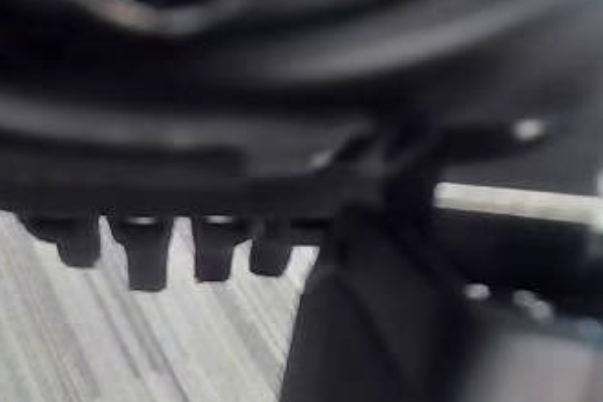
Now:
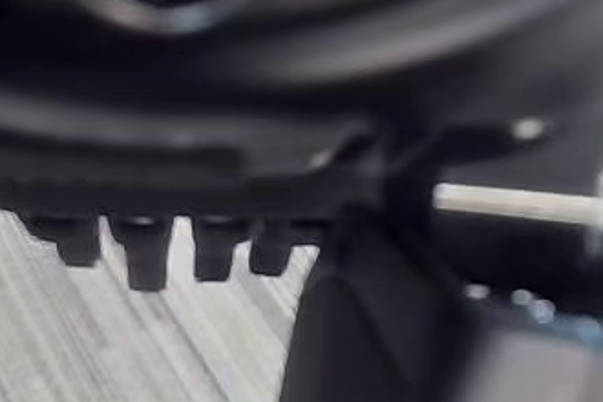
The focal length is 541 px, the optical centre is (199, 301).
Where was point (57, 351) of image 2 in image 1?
[49, 399]
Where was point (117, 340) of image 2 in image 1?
[111, 391]
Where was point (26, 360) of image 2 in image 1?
out of view
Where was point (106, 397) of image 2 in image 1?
out of view
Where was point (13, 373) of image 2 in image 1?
out of view
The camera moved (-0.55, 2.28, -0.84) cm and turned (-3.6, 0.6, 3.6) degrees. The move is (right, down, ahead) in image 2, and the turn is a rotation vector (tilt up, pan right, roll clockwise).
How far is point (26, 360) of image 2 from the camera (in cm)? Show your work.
Match in image 1: out of view, so can't triangulate
Estimated depth ≈ 56.9 cm
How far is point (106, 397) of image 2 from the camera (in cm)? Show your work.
Match in image 1: out of view, so can't triangulate
Estimated depth ≈ 57.3 cm
